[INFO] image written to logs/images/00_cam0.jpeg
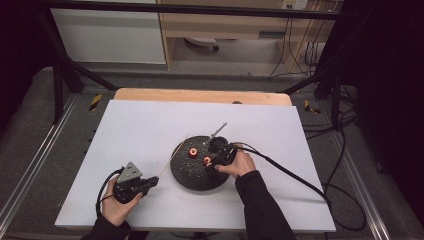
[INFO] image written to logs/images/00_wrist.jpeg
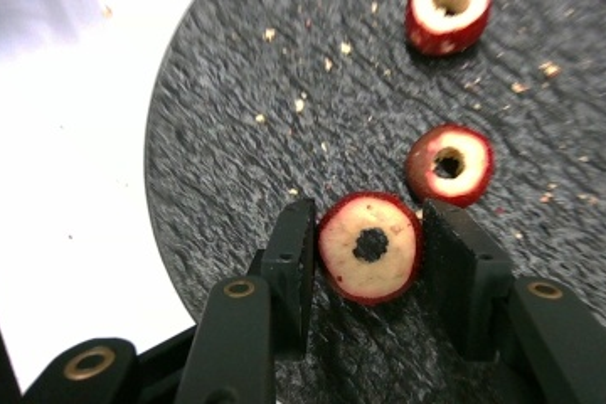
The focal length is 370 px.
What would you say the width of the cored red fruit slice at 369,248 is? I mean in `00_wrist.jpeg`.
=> about 2.6 centimetres
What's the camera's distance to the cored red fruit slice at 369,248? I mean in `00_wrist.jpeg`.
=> about 9.7 centimetres
